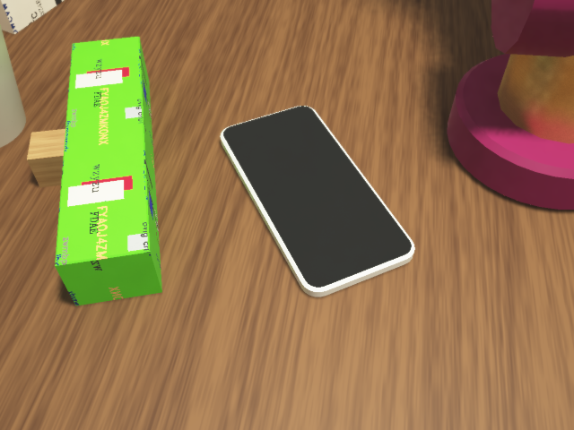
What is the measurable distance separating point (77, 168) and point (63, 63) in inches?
6.76

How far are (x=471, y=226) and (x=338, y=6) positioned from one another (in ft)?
0.850

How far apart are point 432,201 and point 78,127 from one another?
0.736ft

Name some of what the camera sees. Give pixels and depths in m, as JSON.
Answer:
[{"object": "box", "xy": [108, 177], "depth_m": 0.330}, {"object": "cube", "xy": [47, 157], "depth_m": 0.361}]

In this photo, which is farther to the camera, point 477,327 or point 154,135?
point 154,135

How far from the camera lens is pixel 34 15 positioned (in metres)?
0.501

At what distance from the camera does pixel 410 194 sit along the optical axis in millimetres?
374

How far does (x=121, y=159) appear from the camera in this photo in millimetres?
339

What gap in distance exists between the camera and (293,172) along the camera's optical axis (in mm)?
376

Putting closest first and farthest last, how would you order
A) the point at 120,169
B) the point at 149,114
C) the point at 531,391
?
1. the point at 531,391
2. the point at 120,169
3. the point at 149,114

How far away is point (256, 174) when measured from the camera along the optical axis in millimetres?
375

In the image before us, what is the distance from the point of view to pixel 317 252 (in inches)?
13.19

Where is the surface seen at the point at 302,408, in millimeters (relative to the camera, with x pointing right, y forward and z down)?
(8, 284, 94)

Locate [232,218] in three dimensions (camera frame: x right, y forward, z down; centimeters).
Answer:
(-3.4, 36.2, 0.2)

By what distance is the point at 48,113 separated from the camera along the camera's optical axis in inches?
16.78

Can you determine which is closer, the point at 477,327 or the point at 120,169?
the point at 477,327

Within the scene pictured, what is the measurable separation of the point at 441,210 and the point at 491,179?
3.7cm

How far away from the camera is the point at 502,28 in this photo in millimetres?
327
